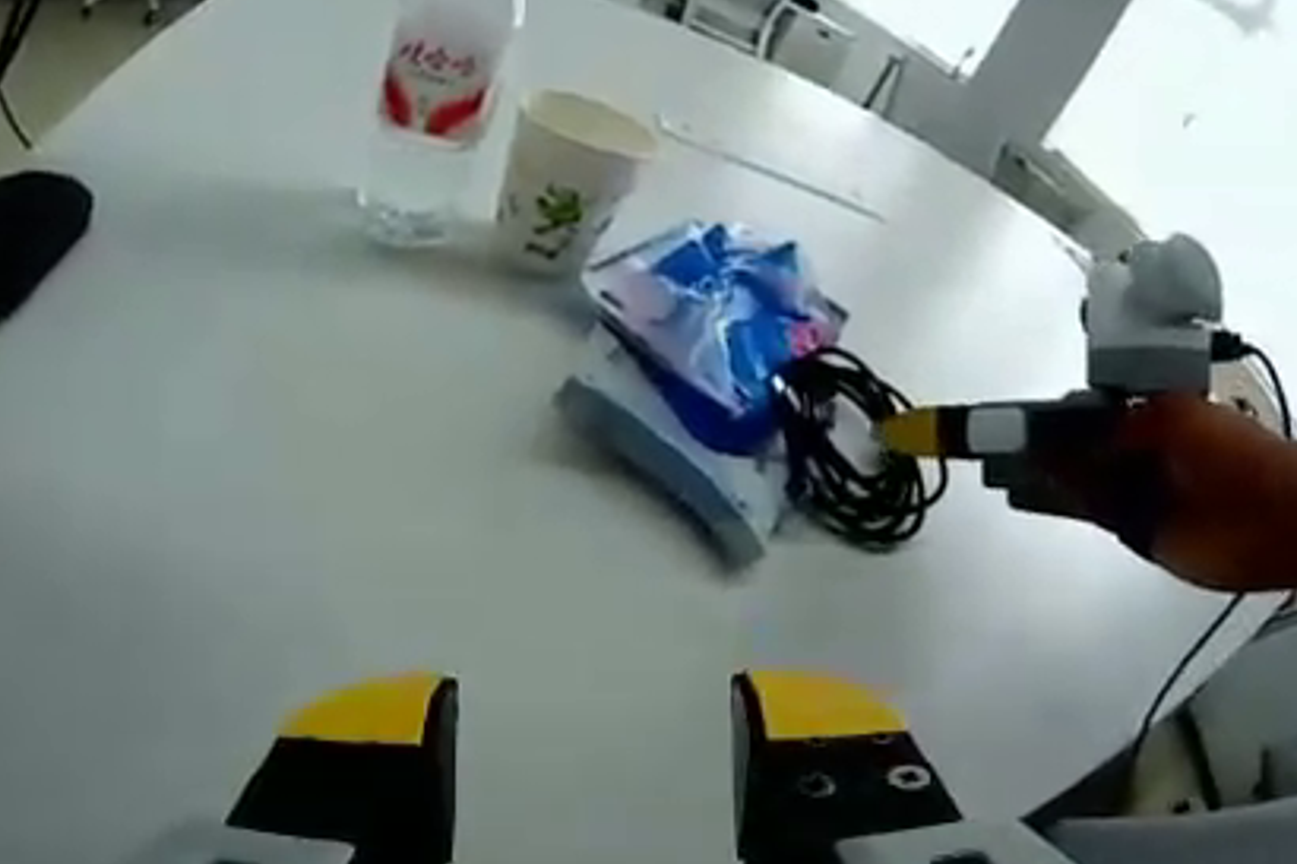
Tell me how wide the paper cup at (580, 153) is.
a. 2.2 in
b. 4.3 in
a.
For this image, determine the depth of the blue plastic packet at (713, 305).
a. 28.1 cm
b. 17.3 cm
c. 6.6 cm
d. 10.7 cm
a.
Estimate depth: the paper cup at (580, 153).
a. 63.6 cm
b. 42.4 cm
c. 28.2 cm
c.
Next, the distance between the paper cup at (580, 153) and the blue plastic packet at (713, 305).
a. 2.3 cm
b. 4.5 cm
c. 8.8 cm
c.
